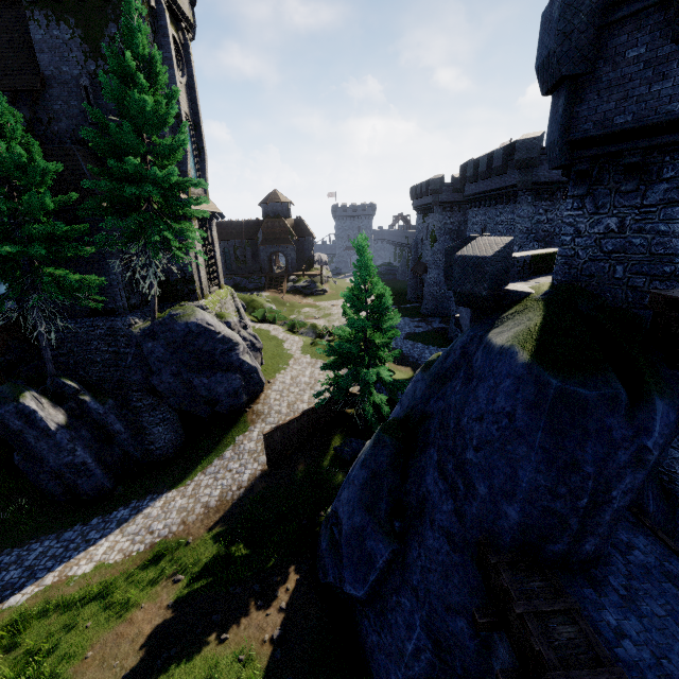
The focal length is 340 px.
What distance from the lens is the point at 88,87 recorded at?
18.1m

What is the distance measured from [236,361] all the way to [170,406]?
4.46 metres

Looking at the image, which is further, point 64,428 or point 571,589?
point 64,428

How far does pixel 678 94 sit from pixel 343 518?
13697 millimetres

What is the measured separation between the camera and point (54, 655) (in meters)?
10.8

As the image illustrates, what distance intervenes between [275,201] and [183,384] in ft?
161

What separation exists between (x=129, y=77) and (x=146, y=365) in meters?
12.6

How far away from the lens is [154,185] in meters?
14.4

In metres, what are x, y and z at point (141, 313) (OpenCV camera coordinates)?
(-11.69, -1.54, 20.06)

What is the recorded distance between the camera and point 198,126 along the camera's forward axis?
74.7ft

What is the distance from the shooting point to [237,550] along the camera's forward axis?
14.0 metres

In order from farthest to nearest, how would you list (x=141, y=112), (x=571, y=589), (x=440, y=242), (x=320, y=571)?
(x=440, y=242)
(x=141, y=112)
(x=320, y=571)
(x=571, y=589)

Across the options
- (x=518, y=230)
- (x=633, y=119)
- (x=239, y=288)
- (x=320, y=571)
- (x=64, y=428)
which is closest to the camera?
(x=633, y=119)

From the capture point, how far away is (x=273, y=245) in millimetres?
58500

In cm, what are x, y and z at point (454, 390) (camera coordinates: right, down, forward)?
(342, 153, 1009)

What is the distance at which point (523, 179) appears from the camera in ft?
76.7

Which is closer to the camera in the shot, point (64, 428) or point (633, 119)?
point (633, 119)

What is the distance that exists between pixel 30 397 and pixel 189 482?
26.6 ft

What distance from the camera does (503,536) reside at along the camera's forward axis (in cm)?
727

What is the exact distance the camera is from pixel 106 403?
1794cm

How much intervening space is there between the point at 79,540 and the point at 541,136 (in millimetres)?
33916

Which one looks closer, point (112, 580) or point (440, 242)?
point (112, 580)

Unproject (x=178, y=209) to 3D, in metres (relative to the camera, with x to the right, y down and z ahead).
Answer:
(-7.37, -5.96, 15.56)
